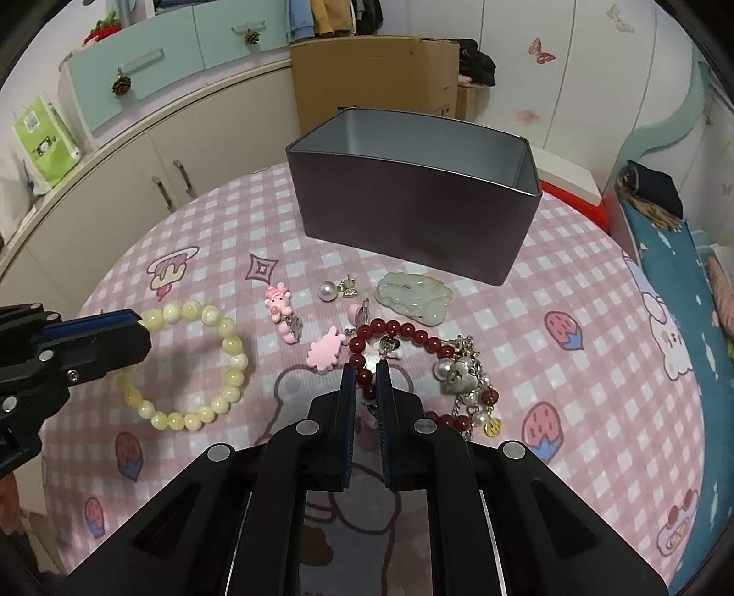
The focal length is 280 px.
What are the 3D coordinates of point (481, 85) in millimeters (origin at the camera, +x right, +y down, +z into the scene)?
(502, -917, 841)

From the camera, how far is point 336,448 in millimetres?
73

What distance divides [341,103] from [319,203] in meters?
0.745

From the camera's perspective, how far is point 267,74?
603 mm

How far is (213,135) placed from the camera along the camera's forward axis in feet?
1.910

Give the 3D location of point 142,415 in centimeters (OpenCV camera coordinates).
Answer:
(-10.7, 5.4, 10.0)

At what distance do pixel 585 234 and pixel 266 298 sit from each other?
269 mm

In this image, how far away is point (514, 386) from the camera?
0.127 m

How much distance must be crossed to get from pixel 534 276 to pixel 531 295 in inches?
0.73

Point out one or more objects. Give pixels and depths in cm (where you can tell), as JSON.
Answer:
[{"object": "glossy red bead bracelet", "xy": [403, 332]}, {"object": "matt grey metal tin", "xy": [412, 220], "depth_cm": 15.1}, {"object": "waxy pale-green pendant", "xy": [416, 298], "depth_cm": 15.3}]

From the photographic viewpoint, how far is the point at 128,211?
1.519ft

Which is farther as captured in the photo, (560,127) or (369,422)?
(560,127)

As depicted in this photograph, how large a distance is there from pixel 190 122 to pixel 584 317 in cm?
81.7

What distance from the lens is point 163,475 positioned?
104 millimetres

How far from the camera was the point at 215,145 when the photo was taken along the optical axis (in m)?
0.605

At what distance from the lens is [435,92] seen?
1.947ft

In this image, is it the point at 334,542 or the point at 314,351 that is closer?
the point at 334,542

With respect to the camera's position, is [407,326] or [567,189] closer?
[407,326]
